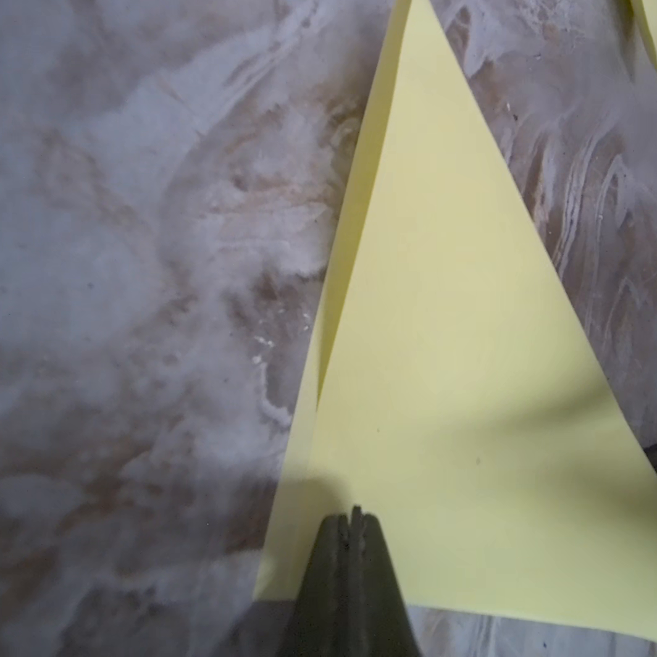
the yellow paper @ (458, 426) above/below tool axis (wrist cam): 0.01 m up
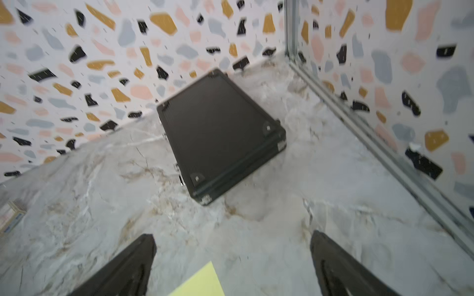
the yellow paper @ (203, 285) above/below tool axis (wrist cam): 0.22 m down
